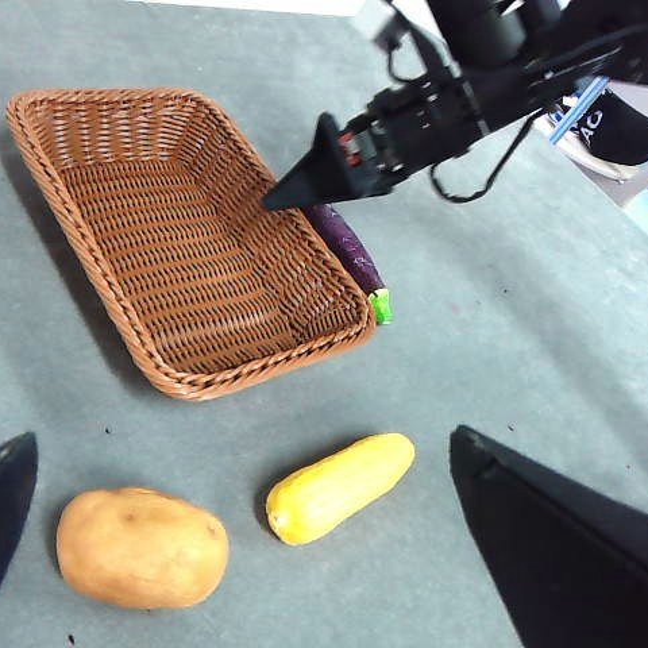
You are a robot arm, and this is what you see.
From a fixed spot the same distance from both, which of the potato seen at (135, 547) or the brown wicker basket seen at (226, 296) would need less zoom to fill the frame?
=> the brown wicker basket
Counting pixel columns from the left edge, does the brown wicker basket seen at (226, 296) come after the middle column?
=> no
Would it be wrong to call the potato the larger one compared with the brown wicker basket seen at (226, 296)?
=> yes
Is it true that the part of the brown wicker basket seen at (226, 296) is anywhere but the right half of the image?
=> yes
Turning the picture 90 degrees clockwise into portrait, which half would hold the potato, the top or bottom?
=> top
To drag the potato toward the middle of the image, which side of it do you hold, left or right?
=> right
